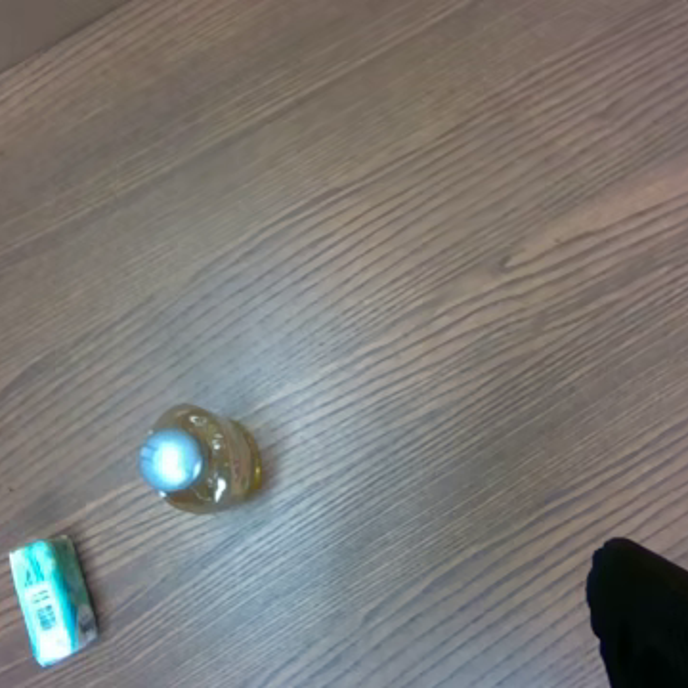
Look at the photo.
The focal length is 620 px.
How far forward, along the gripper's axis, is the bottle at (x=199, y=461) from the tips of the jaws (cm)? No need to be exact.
around 24 cm
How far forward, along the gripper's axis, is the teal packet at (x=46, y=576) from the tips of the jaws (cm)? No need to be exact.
around 23 cm
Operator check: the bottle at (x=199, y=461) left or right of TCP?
left
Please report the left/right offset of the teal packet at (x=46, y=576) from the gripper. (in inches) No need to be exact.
6 in left
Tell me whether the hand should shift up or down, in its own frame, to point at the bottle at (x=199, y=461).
down
